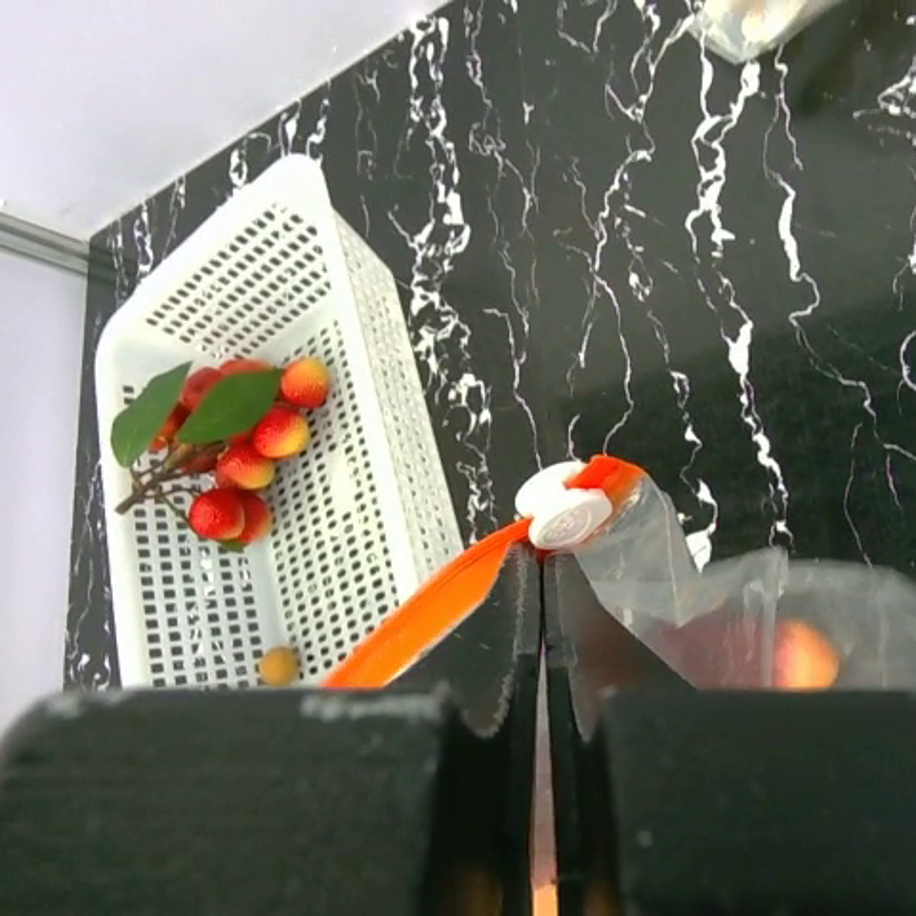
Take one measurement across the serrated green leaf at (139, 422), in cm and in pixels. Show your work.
True size ≈ 7.3 cm
Opposite edges: (113, 452), (189, 369)
Size in the image = √((189 − 113)² + (452 − 369)²) = 113 px
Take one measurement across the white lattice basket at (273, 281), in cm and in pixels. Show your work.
True size ≈ 33.0 cm
Opposite edges: (255, 183), (292, 645)
Size in the image = √((292 − 255)² + (645 − 183)²) = 463 px
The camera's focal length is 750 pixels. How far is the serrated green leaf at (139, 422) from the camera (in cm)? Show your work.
Distance from the camera = focal length × true size ÷ size in the image = 750 × 7.3 ÷ 113 = 48.5 cm
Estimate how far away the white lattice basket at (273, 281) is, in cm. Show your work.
Distance from the camera = focal length × true size ÷ size in the image = 750 × 33.0 ÷ 463 = 53.5 cm
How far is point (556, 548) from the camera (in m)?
0.14
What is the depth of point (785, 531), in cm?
38.1
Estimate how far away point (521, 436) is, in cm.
47.8
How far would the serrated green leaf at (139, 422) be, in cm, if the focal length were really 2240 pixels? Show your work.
Distance from the camera = focal length × true size ÷ size in the image = 2240 × 7.3 ÷ 113 = 144.7 cm
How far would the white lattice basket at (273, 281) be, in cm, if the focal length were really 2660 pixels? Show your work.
Distance from the camera = focal length × true size ÷ size in the image = 2660 × 33.0 ÷ 463 = 189.6 cm
